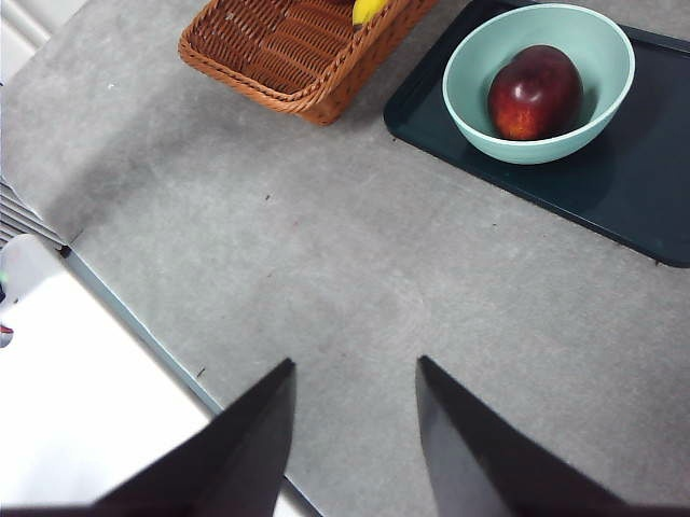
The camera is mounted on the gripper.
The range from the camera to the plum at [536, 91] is 12.6 in.
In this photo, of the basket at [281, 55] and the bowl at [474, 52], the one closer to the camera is the bowl.
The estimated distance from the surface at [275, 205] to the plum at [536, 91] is 8.8 in.
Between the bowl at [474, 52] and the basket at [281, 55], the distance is 8.3 in.
